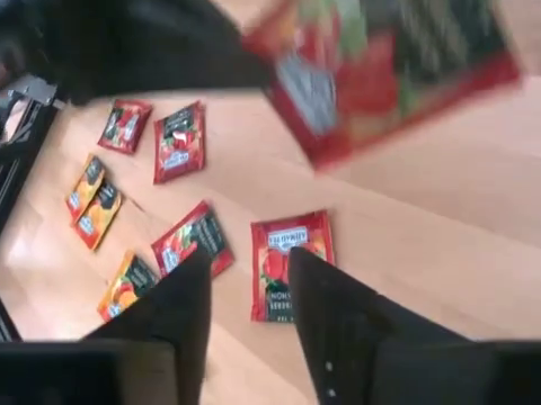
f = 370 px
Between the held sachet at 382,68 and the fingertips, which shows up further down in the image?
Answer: The fingertips
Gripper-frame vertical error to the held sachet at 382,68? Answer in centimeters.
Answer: 5.4 cm up
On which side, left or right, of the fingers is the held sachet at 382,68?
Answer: Right
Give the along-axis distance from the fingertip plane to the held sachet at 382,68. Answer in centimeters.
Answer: 3.3 cm
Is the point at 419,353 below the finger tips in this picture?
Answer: Yes
